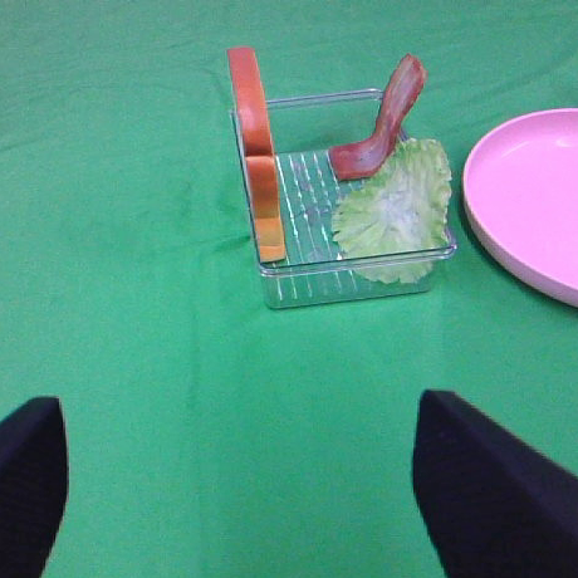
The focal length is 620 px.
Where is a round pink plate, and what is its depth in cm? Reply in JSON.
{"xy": [561, 201], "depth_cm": 49.0}
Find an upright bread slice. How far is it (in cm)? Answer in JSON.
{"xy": [255, 151], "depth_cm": 39.3}
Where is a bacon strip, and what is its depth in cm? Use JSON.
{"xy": [381, 126], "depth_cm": 52.2}
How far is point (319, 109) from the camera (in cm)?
53.4
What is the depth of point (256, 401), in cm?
39.7
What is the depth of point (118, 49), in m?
0.687
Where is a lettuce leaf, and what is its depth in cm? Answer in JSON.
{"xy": [395, 201], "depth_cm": 47.8}
